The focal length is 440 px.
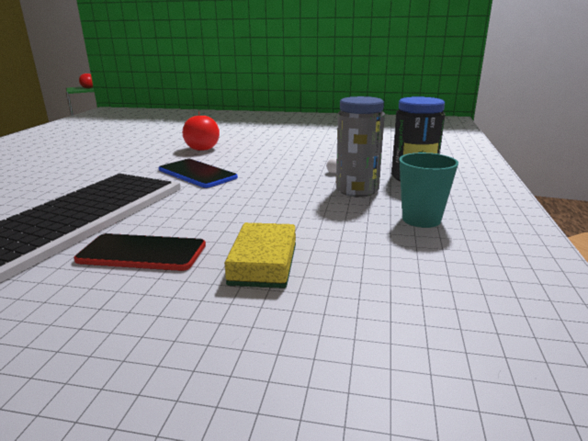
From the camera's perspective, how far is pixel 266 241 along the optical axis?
1.621ft

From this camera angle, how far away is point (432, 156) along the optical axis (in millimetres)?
606

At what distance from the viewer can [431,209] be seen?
0.57 metres

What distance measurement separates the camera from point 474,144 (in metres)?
0.97

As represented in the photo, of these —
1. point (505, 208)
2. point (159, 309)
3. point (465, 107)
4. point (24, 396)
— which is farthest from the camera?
point (465, 107)

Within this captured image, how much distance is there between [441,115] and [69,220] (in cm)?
56.9

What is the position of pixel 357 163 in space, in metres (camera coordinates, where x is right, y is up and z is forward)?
(0.096, 0.086, 0.663)

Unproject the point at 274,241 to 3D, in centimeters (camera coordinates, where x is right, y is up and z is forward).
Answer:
(-2.2, -2.3, 49.4)

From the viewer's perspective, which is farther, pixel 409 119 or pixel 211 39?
pixel 211 39

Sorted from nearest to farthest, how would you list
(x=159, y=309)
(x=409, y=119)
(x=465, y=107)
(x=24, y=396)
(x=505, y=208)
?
1. (x=24, y=396)
2. (x=159, y=309)
3. (x=505, y=208)
4. (x=409, y=119)
5. (x=465, y=107)

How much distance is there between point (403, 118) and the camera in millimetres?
707

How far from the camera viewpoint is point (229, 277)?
46.0cm

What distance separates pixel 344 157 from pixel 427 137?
5.70 inches

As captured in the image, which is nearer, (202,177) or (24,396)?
(24,396)

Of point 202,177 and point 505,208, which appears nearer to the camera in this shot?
point 505,208

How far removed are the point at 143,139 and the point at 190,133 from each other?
20.3 centimetres

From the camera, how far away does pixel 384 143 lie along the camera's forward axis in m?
0.98

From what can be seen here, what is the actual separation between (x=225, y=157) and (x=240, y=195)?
0.22 meters

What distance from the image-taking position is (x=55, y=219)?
586mm

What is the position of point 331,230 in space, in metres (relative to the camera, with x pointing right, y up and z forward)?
(0.049, -0.013, 0.585)

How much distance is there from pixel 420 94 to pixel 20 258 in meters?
1.08

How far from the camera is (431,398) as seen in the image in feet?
1.06

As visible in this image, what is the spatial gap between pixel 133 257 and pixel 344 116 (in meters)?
0.35
